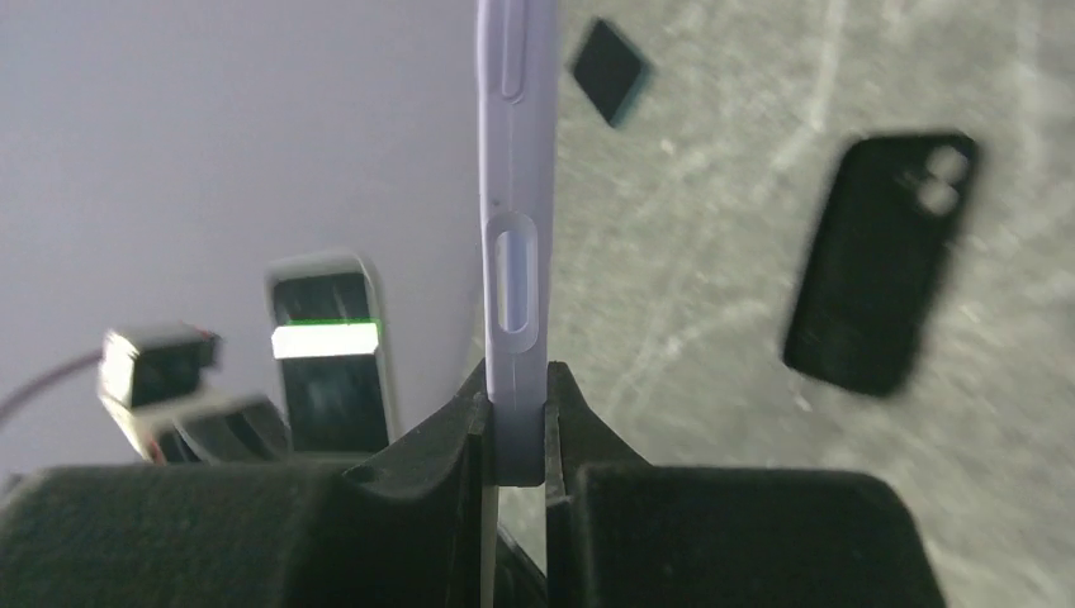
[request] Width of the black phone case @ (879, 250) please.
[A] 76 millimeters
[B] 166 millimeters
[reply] [A]
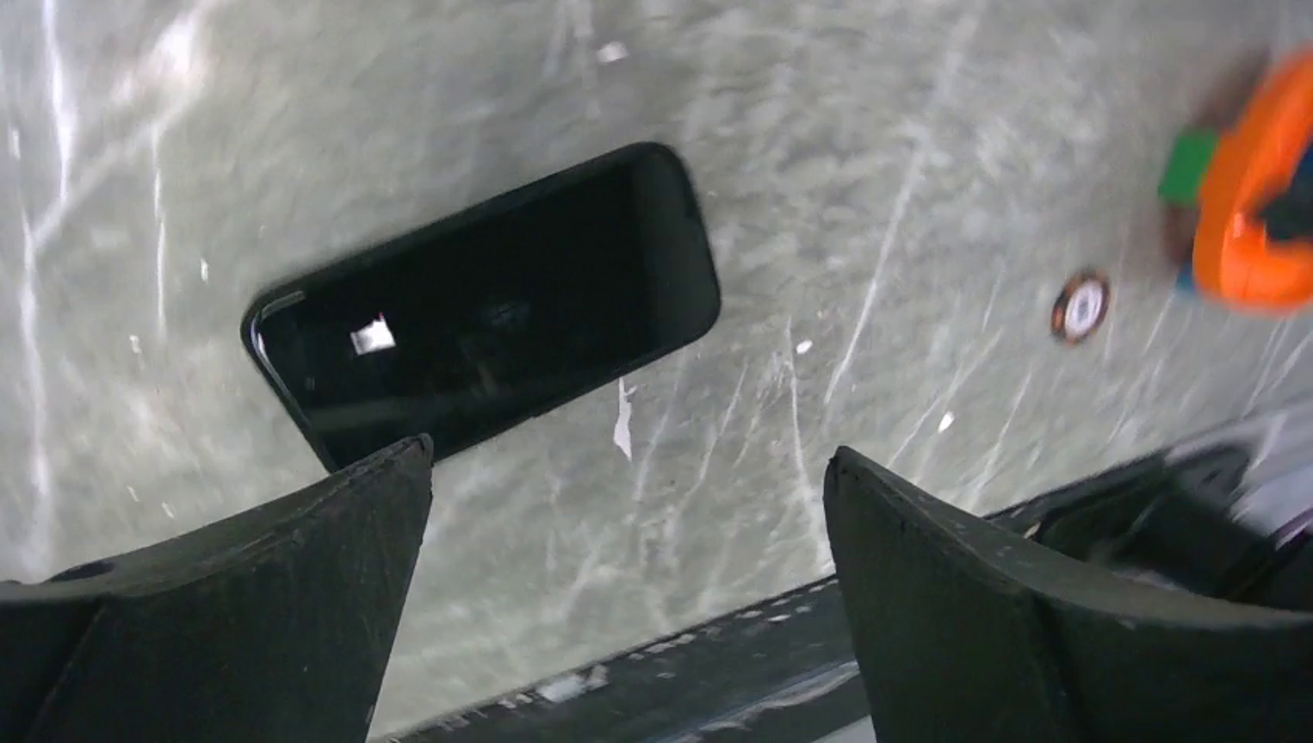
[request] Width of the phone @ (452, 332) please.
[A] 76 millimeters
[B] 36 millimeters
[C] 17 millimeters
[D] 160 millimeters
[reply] [A]
